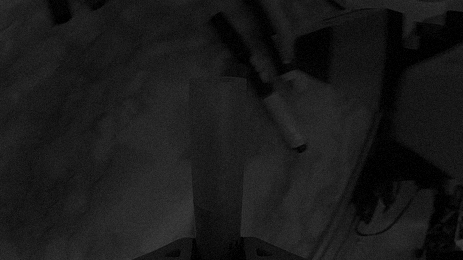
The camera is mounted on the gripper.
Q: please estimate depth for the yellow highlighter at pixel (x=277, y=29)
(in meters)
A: The depth is 0.249 metres.
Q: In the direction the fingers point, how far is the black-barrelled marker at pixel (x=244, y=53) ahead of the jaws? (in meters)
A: Around 0.151 metres forward.
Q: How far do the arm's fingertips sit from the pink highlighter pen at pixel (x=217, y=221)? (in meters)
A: It's 0.026 metres.
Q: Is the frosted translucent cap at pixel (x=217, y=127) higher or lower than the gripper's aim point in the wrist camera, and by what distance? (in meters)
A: Shift 0.050 metres up to line up.
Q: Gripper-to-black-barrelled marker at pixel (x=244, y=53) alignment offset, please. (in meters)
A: Move the gripper 0.034 metres to the right and 0.032 metres up.
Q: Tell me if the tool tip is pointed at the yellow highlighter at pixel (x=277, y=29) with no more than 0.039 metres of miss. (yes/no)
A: no
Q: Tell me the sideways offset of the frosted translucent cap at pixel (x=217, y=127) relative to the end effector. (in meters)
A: Probably 0.005 metres to the right.
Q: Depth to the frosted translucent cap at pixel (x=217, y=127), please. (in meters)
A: The camera is 0.066 metres from the frosted translucent cap at pixel (x=217, y=127).
